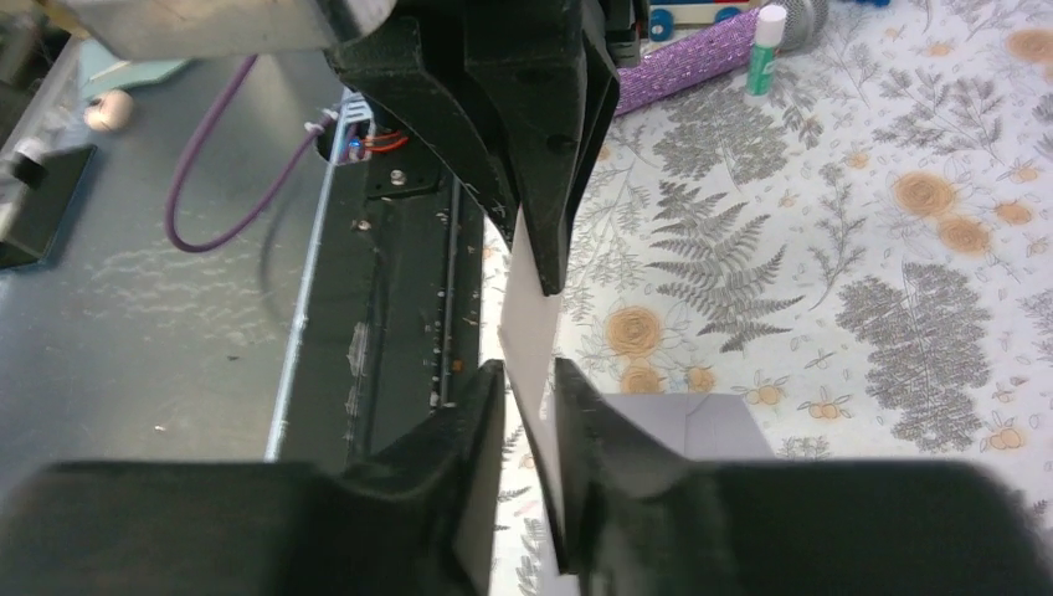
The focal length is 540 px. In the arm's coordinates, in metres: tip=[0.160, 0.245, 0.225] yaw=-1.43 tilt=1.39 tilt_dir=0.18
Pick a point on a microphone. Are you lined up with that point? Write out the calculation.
Microphone: pixel (710, 52)
Where the gripper would land if it went straight down: (528, 370)
Offset right in the picture ≈ 0.119 m
Offset up in the picture ≈ 0.352 m
Picture right, in the arm's axes = (cos(yaw), sin(yaw)) = (cos(-1.43), sin(-1.43)) = (0.140, -0.990)
Picture up, in the arm's axes = (-sin(yaw), cos(yaw)) = (0.990, 0.140)
Move = offset right × picture right + offset up × picture up = 0.119 × (0.140, -0.990) + 0.352 × (0.990, 0.140) = (0.365, -0.069) m
Target = tip + move = (0.160, 0.245) + (0.365, -0.069) = (0.525, 0.176) m
Distance to move = √(0.365² + (-0.069)²) = 0.371 m
Lined up (within 0.02 m)? 0.371 ≥ 0.02, so no
